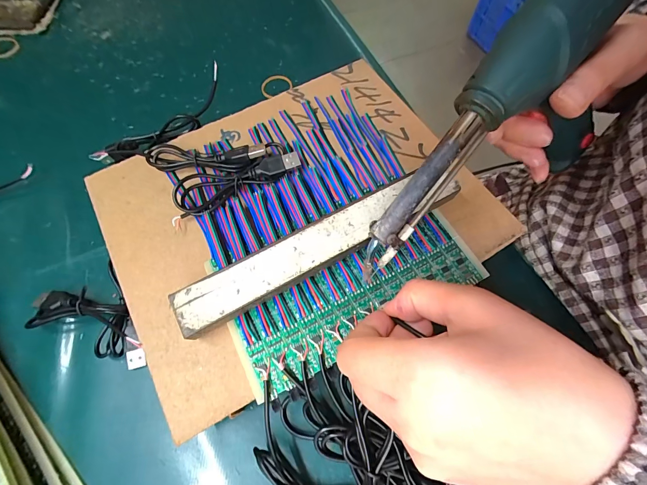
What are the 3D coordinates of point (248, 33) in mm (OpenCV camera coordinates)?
(-88, -246, 367)

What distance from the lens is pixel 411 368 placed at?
12.2 cm

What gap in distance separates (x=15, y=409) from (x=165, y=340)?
117 millimetres

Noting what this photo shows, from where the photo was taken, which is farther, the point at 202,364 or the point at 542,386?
the point at 202,364

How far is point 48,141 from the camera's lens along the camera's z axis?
0.306 meters

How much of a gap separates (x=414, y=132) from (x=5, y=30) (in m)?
0.472

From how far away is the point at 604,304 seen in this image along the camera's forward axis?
0.206m

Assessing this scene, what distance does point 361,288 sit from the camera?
204 mm

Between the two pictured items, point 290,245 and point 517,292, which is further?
point 517,292

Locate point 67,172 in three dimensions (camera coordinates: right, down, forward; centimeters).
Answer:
(-24.1, -6.6, 29.3)

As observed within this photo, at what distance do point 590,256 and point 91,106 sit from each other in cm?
45.8

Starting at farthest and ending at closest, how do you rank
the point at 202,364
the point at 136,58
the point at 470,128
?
1. the point at 136,58
2. the point at 202,364
3. the point at 470,128

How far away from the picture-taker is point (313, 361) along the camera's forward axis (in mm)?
187

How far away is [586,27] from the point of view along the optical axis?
14.6cm

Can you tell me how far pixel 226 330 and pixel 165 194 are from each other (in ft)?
0.384

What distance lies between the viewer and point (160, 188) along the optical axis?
23.8 cm

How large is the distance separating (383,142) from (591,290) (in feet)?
0.588

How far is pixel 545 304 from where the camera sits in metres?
0.255

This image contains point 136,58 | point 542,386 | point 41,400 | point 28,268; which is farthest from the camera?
point 136,58

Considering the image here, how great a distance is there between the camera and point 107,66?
344 mm

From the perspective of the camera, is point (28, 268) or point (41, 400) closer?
point (41, 400)

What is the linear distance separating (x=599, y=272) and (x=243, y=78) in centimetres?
35.7

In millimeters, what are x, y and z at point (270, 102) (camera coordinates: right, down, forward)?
(-46, -122, 272)
